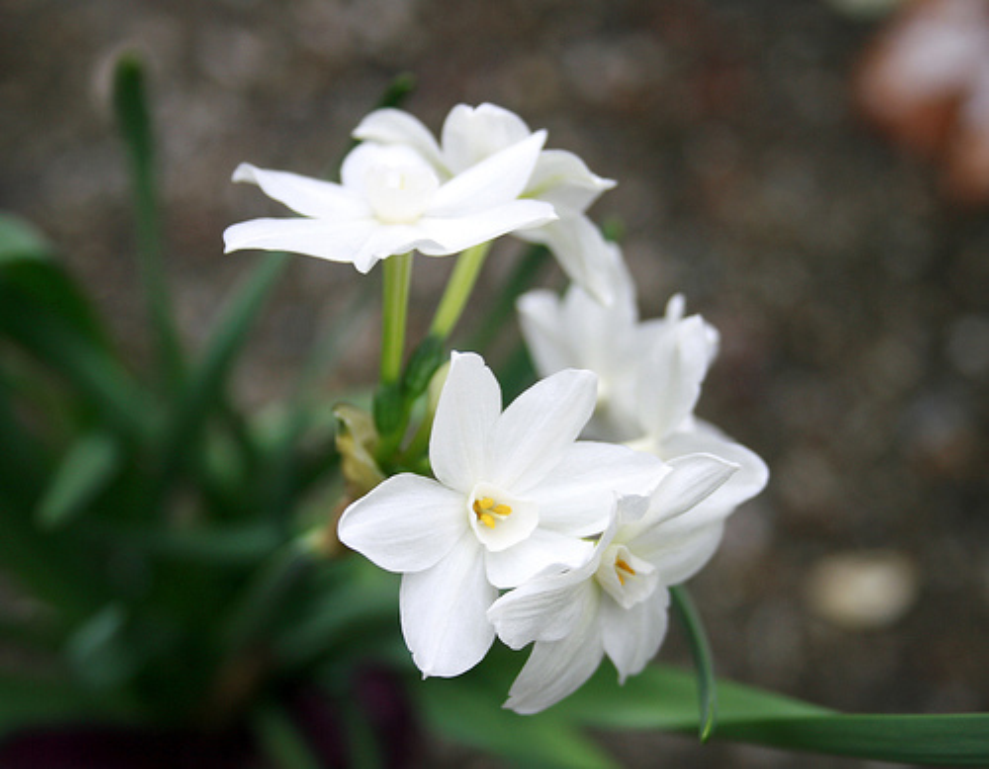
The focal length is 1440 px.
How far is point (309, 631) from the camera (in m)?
0.248
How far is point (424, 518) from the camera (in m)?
0.153
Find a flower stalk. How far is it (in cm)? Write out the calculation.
Position in the image: (394, 315)
Endpoints: (390, 384), (398, 256)
Size in the image = sqrt((398 - 390)^2 + (384 - 256)^2) = 128 px
True size ≈ 1.5 cm
Distance = focal length * true size / size in the image = 1440 * 1.5 / 128 = 16.9 cm
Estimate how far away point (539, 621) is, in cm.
14.8
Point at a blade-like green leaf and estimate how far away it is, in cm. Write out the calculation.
Position in the image: (145, 208)
Endpoints: (125, 54), (173, 386)
Size in the image = sqrt((173 - 125)^2 + (386 - 54)^2) = 335 px
True size ≈ 5.1 cm
Distance = focal length * true size / size in the image = 1440 * 5.1 / 335 = 21.9 cm
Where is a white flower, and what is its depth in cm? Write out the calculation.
Position in the image: (394, 204)
Endpoints: (228, 228), (548, 204)
Size in the image = sqrt((548 - 228)^2 + (228 - 204)^2) = 321 px
True size ≈ 3.6 cm
Distance = focal length * true size / size in the image = 1440 * 3.6 / 321 = 16.1 cm
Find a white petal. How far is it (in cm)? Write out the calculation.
Position in the image: (301, 238)
Endpoints: (224, 236), (366, 238)
Size in the image = sqrt((366 - 224)^2 + (238 - 236)^2) = 142 px
True size ≈ 1.5 cm
Distance = focal length * true size / size in the image = 1440 * 1.5 / 142 = 15.2 cm
